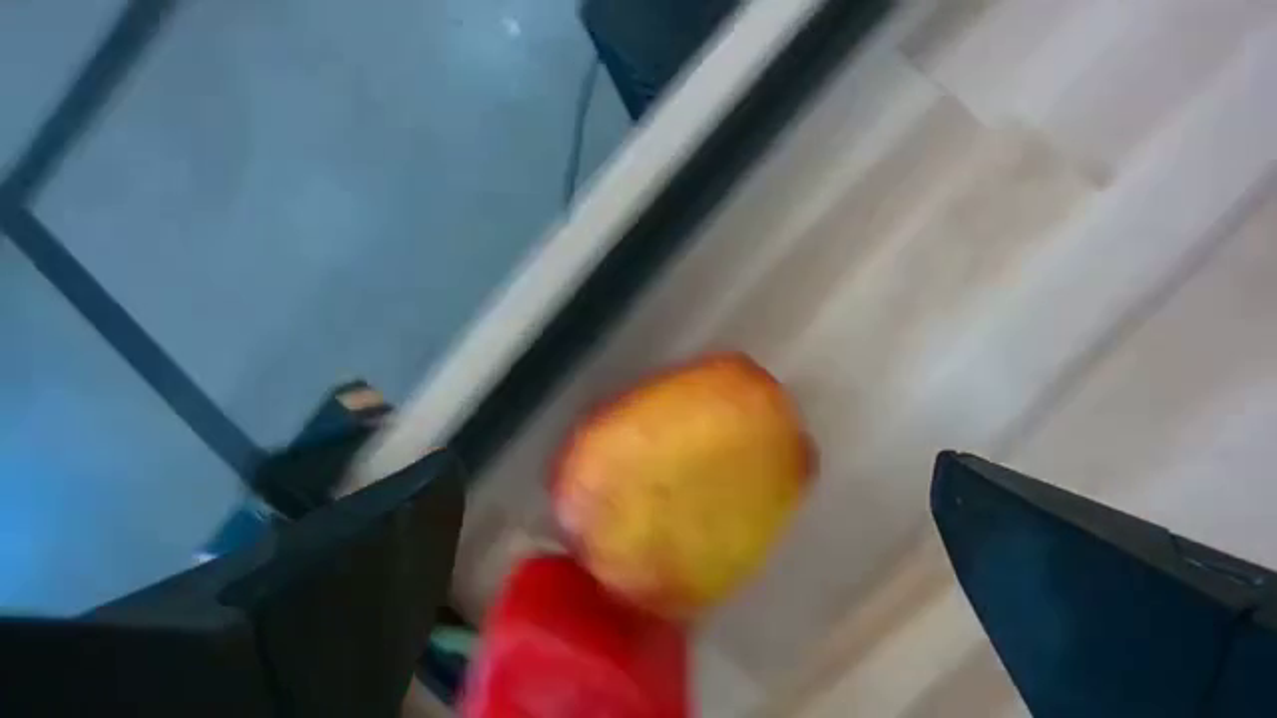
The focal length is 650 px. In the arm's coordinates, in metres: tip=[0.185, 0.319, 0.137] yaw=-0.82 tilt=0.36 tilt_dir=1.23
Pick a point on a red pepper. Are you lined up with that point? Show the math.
Red pepper: at (583, 659)
Spot straight below the gripper: (726, 426)
Offset right in the image ≈ -0.043 m
Offset up in the image ≈ -0.073 m
Image right, in the arm's axes = (cos(yaw), sin(yaw)) = (cos(-0.82), sin(-0.82)) = (0.682, -0.731)
Image up, in the arm's axes = (-sin(yaw), cos(yaw)) = (0.731, 0.682)
Move = offset right * image right + offset up * image up = -0.043 * (0.682, -0.731) + (-0.073) * (0.731, 0.682) = (-0.083, -0.018) m
New position = tip + move = (0.185, 0.319) + (-0.083, -0.018) = (0.102, 0.301) m
Length of the move = sqrt((-0.083)^2 + (-0.018)^2) = 0.085 m
Lined up (within 0.02 m)? 0.085 >= 0.02, so no
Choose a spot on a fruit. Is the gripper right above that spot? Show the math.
Fruit: at (685, 465)
Spot straight below the gripper: (726, 426)
Offset right in the image ≈ -0.012 m
Offset up in the image ≈ -0.011 m
Image right, in the arm's axes = (cos(yaw), sin(yaw)) = (cos(-0.82), sin(-0.82)) = (0.682, -0.731)
Image up, in the arm's axes = (-sin(yaw), cos(yaw)) = (0.731, 0.682)
Move = offset right * image right + offset up * image up = -0.012 * (0.682, -0.731) + (-0.011) * (0.731, 0.682) = (-0.016, 0.001) m
New position = tip + move = (0.185, 0.319) + (-0.016, 0.001) = (0.169, 0.320) m
Length of the move = sqrt((-0.016)^2 + 0.001^2) = 0.016 m
Lined up (within 0.02 m)? 0.016 < 0.02, so yes
